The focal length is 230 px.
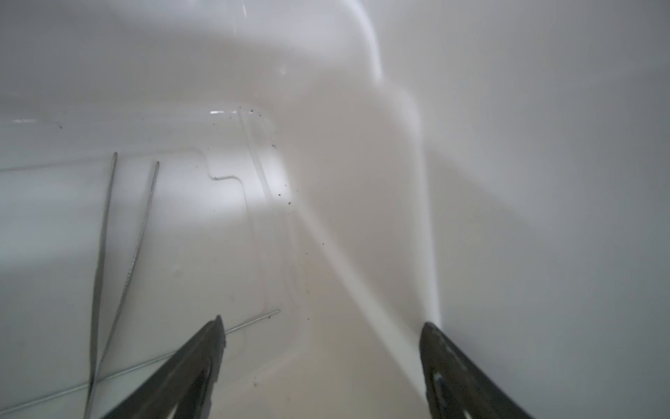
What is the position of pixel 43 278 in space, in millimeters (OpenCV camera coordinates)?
(-141, 36, 118)

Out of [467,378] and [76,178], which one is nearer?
[467,378]

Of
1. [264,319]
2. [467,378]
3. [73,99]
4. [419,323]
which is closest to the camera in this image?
[467,378]

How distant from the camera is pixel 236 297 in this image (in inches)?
6.56

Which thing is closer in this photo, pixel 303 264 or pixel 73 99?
pixel 73 99

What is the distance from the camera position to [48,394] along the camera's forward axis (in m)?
0.12

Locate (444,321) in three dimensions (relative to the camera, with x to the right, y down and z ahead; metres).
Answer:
(0.044, 0.040, 0.083)

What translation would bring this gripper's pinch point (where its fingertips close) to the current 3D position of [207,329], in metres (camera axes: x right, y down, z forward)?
(-0.042, -0.007, -0.007)

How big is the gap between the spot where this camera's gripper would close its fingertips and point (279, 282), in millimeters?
95

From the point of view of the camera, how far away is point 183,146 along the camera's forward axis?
144 millimetres

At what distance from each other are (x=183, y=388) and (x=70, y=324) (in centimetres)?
10.7

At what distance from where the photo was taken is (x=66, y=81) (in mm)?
111

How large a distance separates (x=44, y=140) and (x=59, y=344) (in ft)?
0.32

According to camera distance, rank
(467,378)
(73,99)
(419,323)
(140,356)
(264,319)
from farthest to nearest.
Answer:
(264,319) > (140,356) > (73,99) > (419,323) > (467,378)

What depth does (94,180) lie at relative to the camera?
0.12m

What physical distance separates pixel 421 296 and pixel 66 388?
18.7 centimetres

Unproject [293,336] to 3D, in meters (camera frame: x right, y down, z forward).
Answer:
(-0.023, 0.102, 0.191)

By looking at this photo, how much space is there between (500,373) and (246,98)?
174 mm

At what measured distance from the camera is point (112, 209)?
0.418ft

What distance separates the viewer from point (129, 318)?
0.14 metres

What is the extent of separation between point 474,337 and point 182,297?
15.7 cm

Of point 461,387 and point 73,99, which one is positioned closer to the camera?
point 461,387

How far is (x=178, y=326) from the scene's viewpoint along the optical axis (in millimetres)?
149

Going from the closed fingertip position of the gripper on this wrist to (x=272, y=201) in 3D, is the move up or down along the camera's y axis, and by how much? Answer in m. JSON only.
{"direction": "up", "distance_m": 0.051}

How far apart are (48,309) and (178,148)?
0.10 metres

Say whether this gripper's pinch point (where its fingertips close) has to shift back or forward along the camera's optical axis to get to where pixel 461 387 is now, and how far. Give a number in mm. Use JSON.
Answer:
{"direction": "back", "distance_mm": 27}

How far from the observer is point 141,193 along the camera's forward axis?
0.13 metres
